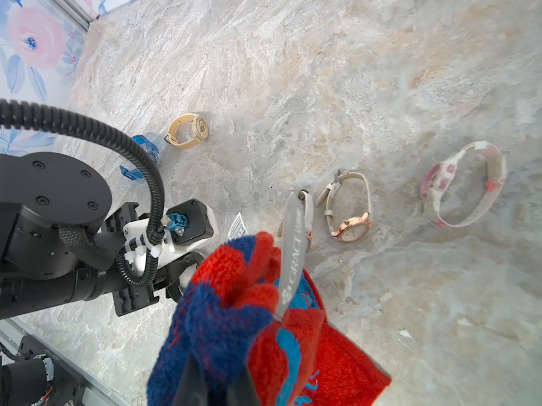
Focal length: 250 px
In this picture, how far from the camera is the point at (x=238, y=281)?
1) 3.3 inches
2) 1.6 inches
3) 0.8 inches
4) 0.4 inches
1)
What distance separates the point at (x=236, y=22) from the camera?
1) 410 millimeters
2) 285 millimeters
1)
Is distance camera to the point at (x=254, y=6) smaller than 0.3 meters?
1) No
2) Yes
1)
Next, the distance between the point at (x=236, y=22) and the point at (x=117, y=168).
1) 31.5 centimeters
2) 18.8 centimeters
1)
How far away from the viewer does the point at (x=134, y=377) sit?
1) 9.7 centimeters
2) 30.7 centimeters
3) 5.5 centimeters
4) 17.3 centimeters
2)
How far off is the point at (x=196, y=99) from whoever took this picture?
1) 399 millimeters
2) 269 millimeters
1)
